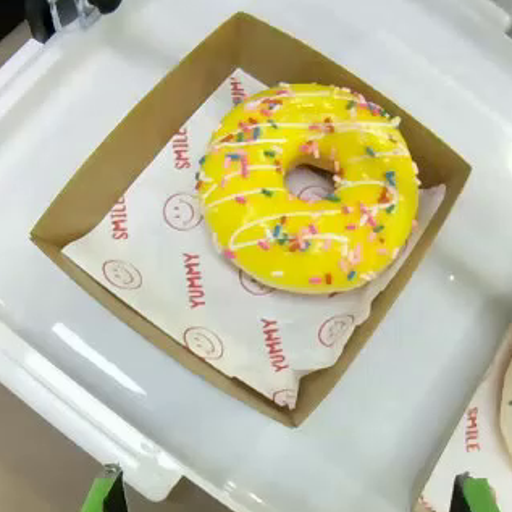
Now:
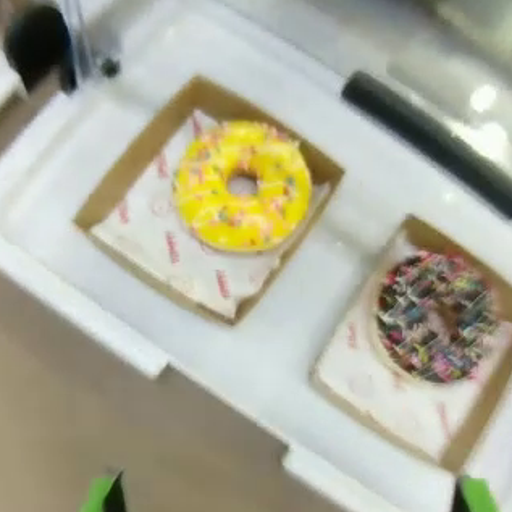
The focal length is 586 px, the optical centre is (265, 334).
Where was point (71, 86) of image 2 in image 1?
[47, 28]
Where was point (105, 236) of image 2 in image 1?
[86, 261]
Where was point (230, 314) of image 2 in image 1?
[286, 397]
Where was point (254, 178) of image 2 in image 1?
[329, 172]
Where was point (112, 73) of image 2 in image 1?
[107, 8]
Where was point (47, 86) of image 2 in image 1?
[19, 32]
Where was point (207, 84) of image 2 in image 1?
[256, 27]
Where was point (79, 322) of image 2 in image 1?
[36, 406]
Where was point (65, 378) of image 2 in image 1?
[21, 485]
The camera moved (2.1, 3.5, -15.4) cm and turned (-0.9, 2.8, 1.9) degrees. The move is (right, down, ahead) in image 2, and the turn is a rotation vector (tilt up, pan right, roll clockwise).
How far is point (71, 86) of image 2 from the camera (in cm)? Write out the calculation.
In image 1: (47, 28)
Lens distortion: too large to triangulate
Estimated depth ≈ 37.3 cm
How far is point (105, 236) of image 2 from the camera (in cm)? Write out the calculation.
In image 1: (86, 261)
Lens distortion: too large to triangulate
Estimated depth ≈ 39.4 cm
